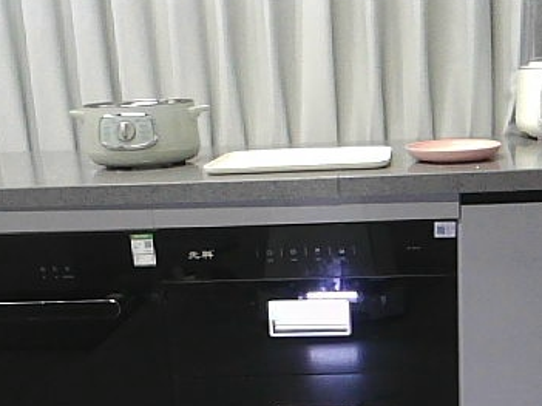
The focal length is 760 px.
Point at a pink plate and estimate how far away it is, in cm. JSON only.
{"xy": [440, 150], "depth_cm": 152.7}
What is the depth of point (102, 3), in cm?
200.5
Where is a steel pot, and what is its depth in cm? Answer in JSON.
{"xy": [132, 131], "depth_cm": 159.1}
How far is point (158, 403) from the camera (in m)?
1.590
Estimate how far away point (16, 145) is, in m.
2.124
